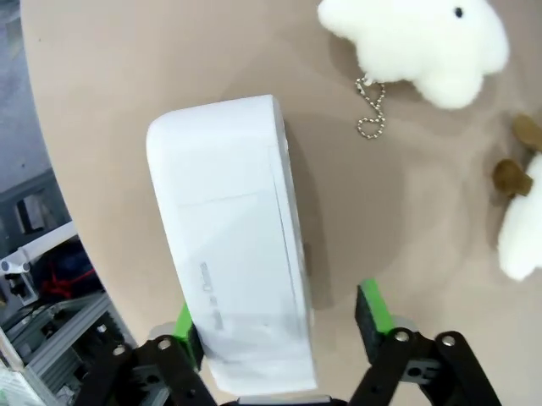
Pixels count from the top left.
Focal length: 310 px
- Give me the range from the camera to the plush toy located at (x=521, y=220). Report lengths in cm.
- 13 cm
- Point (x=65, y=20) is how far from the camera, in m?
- 0.16 m
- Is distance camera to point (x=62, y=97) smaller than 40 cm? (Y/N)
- Y
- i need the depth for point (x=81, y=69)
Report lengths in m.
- 0.17 m
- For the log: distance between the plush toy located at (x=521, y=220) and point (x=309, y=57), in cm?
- 15 cm
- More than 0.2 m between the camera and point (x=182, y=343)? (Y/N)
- N
